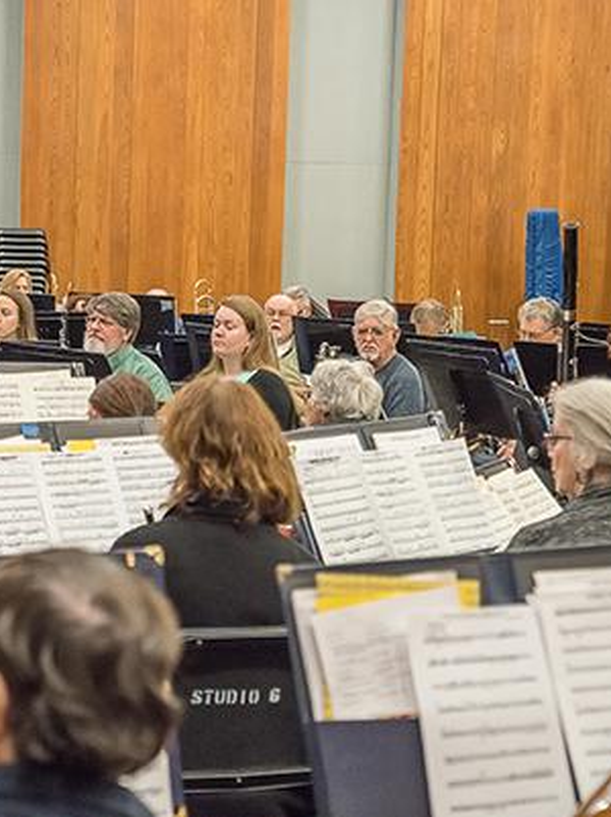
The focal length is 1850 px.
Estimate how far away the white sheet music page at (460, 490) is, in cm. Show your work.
Opposite edges: (440, 442), (479, 551)
Actual size: about 31.1 cm
Size in the image = sqrt((479 - 440)^2 + (551 - 442)^2) = 116 px
Depth = focal length * actual size / size in the image = 1850 * 31.1 / 116 = 496.0 cm
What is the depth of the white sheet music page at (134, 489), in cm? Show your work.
Opposite edges: (121, 438), (147, 522)
Actual size: about 23.1 cm
Size in the image = sqrt((147 - 121)^2 + (522 - 438)^2) = 88 px
Depth = focal length * actual size / size in the image = 1850 * 23.1 / 88 = 485.6 cm
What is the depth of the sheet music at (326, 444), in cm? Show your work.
Opposite edges: (290, 449), (361, 437)
Actual size: about 19.0 cm
Size in the image = sqrt((361 - 290)^2 + (449 - 437)^2) = 72 px
Depth = focal length * actual size / size in the image = 1850 * 19.0 / 72 = 488.2 cm
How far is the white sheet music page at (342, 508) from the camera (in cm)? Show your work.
Opposite edges: (335, 456), (350, 563)
Actual size: about 27.8 cm
Size in the image = sqrt((350 - 335)^2 + (563 - 456)^2) = 108 px
Depth = focal length * actual size / size in the image = 1850 * 27.8 / 108 = 476.2 cm
